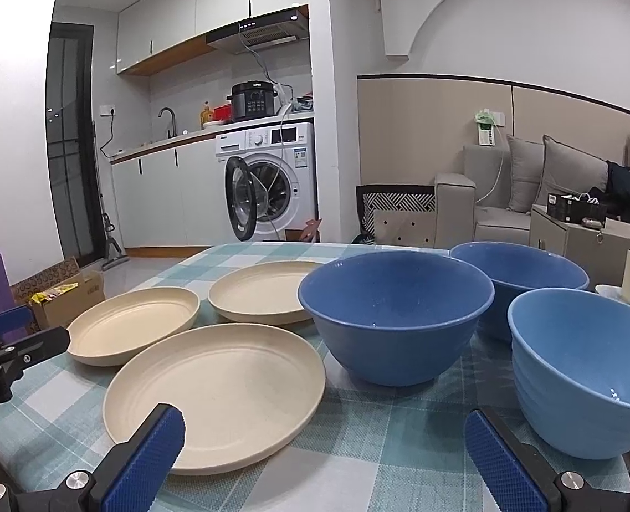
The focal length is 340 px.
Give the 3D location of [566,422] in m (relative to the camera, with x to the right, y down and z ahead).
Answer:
(0.151, 0.091, 0.142)

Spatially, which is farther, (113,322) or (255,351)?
(113,322)

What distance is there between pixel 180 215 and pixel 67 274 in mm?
993

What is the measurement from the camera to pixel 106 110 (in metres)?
2.32

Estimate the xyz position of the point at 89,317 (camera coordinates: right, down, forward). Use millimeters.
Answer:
(-332, 76, 414)

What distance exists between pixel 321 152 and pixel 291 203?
1.097 ft

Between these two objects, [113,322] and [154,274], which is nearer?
[113,322]

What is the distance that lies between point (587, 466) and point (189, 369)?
366mm

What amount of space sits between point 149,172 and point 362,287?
2.48 meters

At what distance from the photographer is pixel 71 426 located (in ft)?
0.75

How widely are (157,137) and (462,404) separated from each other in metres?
3.30

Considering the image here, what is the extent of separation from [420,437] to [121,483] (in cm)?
21.7

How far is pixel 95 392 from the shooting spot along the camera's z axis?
0.28 metres

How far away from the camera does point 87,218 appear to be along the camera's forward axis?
2.31 metres

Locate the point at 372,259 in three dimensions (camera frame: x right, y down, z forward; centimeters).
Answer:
(6.1, 0.3, 36.0)

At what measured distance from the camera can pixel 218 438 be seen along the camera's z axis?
0.22 meters

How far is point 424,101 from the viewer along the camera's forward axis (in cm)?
200.6

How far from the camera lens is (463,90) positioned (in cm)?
189.2

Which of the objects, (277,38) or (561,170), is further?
(277,38)

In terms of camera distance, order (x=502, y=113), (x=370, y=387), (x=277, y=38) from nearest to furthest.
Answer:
1. (x=370, y=387)
2. (x=502, y=113)
3. (x=277, y=38)

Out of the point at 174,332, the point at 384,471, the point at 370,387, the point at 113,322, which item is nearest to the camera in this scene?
the point at 384,471

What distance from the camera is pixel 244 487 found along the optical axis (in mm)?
182

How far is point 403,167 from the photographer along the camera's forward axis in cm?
219.8
